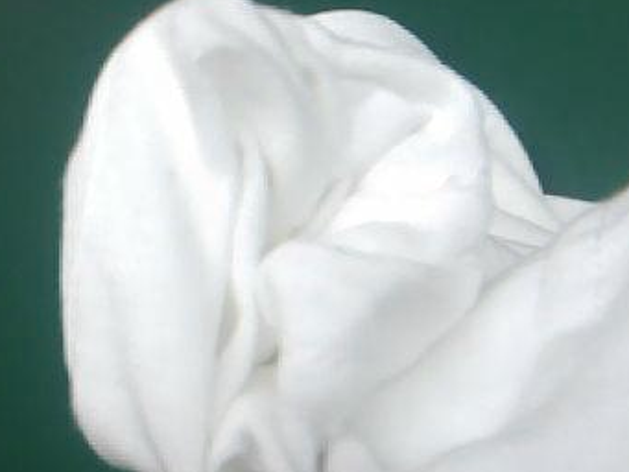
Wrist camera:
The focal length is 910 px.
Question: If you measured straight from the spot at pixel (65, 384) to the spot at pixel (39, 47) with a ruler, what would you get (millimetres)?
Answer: About 197 millimetres, straight-line.

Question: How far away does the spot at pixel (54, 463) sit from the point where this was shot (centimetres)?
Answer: Roughly 38.7 centimetres from the viewpoint.

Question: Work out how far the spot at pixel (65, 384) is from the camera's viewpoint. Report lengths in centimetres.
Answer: About 39.6 centimetres.

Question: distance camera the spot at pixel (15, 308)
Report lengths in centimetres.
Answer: Estimated at 43.8 centimetres.

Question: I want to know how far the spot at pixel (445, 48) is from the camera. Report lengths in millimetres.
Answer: 309 millimetres or so.

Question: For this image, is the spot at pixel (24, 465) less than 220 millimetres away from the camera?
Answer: Nope

